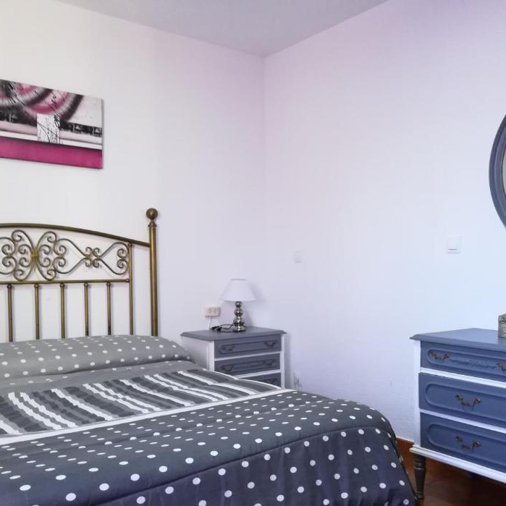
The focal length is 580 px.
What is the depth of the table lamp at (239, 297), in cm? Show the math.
Opposite edges: (232, 278), (245, 329)
True size: about 34.6 cm
Size in pixels = sqrt((245 - 232)^2 + (329 - 278)^2) = 53 px
Depth = focal length * true size / size in pixels = 580 * 34.6 / 53 = 378.6 cm
